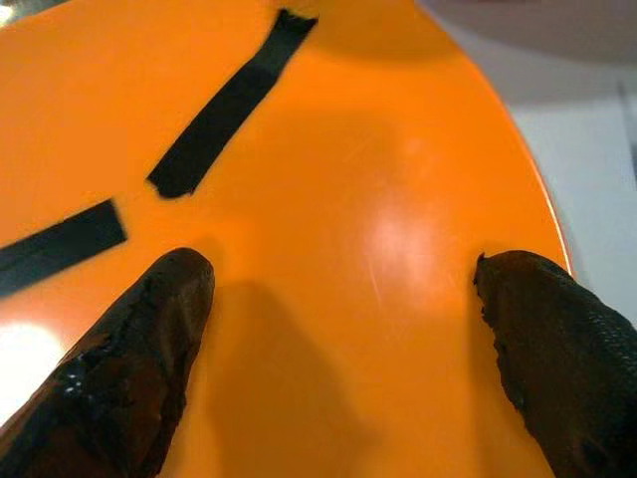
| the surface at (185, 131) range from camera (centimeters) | 12.1 |
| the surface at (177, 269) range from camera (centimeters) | 8.7 |
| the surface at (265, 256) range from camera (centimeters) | 11.1 |
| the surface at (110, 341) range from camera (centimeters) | 6.4 |
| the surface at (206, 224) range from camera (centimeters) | 11.4 |
